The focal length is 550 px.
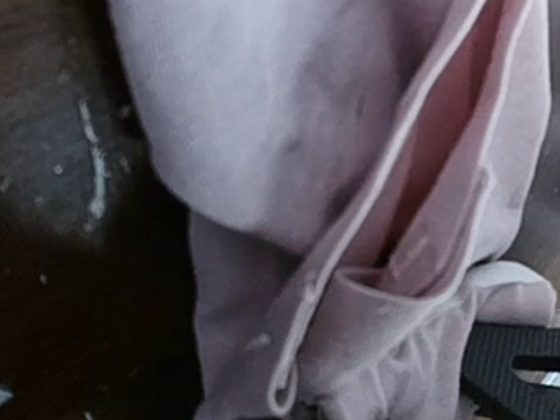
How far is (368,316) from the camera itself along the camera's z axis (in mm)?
82

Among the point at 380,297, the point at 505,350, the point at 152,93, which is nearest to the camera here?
the point at 152,93

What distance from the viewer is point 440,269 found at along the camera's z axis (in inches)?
3.32

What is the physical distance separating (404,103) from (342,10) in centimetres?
1.7

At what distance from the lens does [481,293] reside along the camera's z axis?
0.11m

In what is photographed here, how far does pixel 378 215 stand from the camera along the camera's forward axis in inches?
3.35

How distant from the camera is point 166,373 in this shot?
0.272ft

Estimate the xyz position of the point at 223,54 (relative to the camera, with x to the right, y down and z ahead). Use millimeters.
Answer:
(-7, -18, 63)

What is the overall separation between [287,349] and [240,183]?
0.081 ft

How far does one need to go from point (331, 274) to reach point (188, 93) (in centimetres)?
3.5

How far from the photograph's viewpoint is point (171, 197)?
0.07m

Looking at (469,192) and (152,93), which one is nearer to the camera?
(152,93)

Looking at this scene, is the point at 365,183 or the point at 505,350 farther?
the point at 505,350

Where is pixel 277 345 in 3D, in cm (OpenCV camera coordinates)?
(-0.1, 1.9, 7.7)

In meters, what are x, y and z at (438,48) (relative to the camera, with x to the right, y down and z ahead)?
(0.024, -0.024, 0.078)

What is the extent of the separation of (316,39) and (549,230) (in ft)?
0.52

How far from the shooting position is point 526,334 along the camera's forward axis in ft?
0.36

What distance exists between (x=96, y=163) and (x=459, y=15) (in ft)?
0.19

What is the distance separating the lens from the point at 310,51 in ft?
0.23

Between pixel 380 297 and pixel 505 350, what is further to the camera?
pixel 505 350

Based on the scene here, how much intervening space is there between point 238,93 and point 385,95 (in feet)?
0.08

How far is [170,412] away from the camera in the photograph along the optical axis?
0.09 meters

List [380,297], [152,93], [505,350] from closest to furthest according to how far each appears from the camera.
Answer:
[152,93], [380,297], [505,350]
